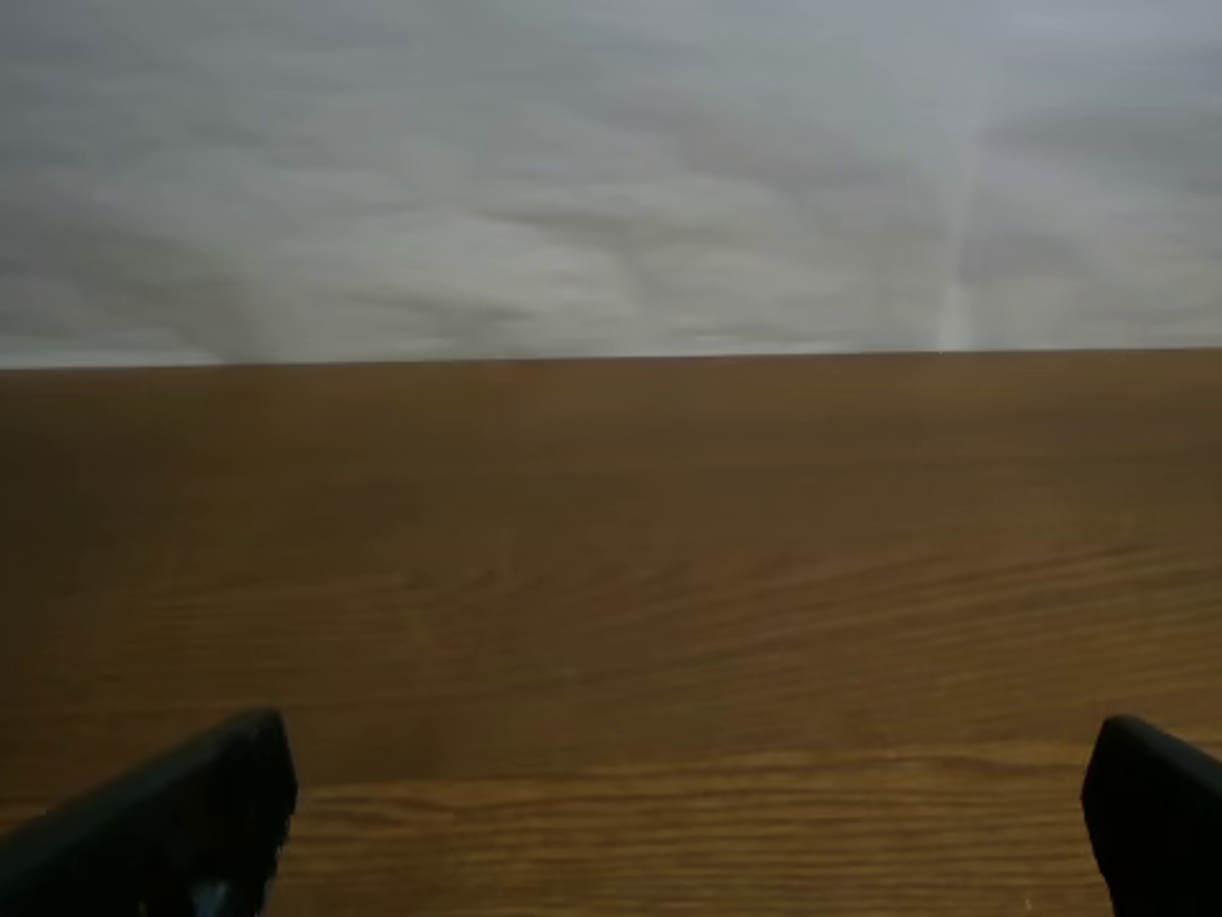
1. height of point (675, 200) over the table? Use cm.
12 centimeters
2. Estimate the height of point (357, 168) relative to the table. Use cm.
14 centimeters
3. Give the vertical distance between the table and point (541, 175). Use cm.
14 centimeters
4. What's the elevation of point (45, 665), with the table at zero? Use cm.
0 centimeters
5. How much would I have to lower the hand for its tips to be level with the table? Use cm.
17 centimeters
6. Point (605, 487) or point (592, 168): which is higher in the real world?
point (592, 168)
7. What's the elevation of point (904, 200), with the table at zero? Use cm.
12 centimeters
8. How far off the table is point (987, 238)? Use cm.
9 centimeters
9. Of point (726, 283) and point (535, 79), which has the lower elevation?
point (726, 283)
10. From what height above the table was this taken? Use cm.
25 centimeters
